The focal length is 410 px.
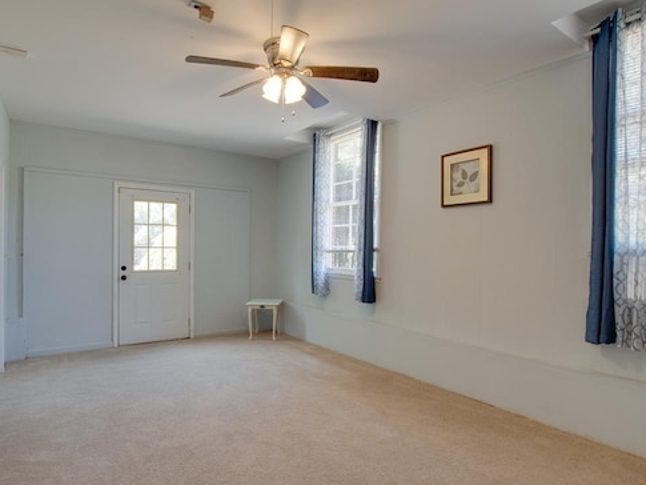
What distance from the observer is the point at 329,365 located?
14.5ft

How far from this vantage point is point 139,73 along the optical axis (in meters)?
3.34

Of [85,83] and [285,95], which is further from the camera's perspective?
[85,83]

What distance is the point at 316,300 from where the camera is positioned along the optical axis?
5.47 m

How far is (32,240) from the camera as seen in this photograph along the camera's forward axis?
4617mm

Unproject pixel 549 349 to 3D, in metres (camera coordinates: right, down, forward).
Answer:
(1.69, 0.80, 3.07)

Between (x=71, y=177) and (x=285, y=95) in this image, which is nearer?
(x=285, y=95)

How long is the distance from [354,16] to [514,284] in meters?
2.32

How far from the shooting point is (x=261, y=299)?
6.19 m

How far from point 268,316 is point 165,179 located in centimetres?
254

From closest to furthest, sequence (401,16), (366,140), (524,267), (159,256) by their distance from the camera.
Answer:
(401,16) < (524,267) < (366,140) < (159,256)

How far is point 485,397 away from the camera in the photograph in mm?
3429

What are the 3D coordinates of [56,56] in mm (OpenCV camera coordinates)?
(-2030, -1414, 3061)

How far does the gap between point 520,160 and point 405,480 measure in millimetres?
2495

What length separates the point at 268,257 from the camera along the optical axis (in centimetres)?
642

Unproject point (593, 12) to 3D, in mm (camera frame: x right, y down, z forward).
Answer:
(1724, -1466, 2672)

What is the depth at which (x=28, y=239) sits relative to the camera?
4593 mm

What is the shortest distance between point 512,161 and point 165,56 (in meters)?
2.83

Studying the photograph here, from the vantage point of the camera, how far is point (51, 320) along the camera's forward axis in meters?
4.71

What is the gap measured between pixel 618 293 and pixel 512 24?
1818 mm

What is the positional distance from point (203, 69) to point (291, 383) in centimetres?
285

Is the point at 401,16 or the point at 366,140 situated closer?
the point at 401,16

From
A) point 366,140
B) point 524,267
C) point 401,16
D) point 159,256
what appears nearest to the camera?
point 401,16
